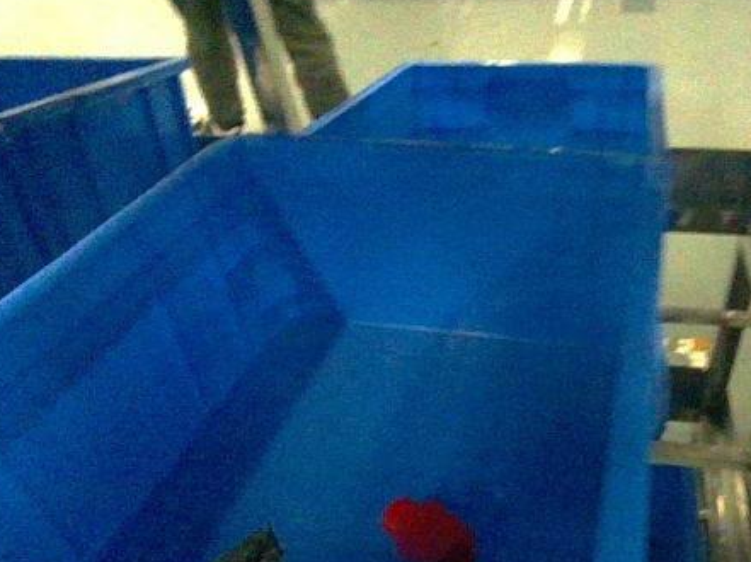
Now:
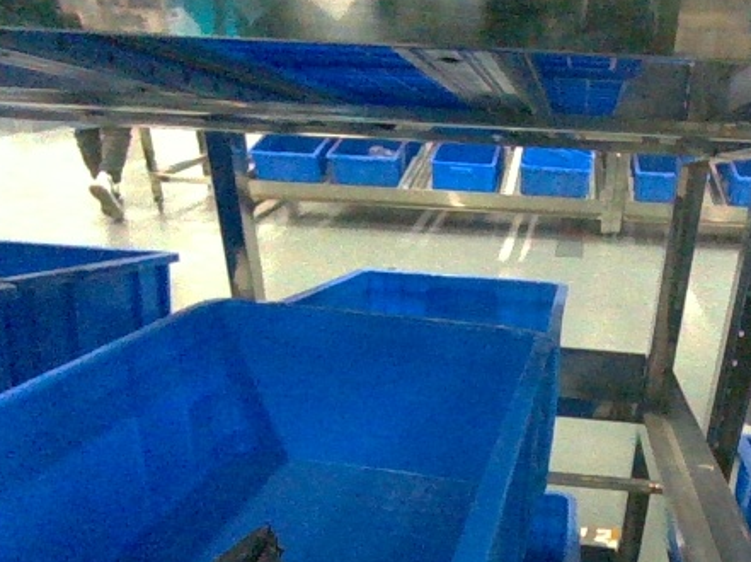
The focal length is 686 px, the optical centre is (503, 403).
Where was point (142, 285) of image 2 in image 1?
[153, 102]
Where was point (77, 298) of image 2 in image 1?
[82, 129]
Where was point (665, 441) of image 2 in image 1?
out of view
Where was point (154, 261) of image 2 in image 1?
[162, 71]
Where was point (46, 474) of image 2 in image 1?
[67, 396]
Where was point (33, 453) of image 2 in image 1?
[44, 377]
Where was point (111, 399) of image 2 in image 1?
[127, 290]
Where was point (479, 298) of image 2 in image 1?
[550, 91]
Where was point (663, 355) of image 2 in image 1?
out of view
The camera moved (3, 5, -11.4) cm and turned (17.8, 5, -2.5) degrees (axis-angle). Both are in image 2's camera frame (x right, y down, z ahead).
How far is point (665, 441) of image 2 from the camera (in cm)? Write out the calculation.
Same point in image 1: out of view, so can't triangulate
Depth ≈ 89.4 cm
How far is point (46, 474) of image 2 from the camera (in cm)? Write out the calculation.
Same point in image 1: (67, 396)
Lens distortion: small
Corrected for the turn = (67, 396) rotated by (-17.8, -5, 2.5) degrees = (-49, 599)
Disparity in y = 599 - 474 = 125 px
Pixels from centre = 599 - 403 = 196 px
Depth = (focal length × move down - pixels from centre × move ahead) / disparity = (686 × 5 - 196 × (-11.4)) / 125 = (3430 - (-2234.4)) / 125 = 5664.4 / 125 = 45.3 cm
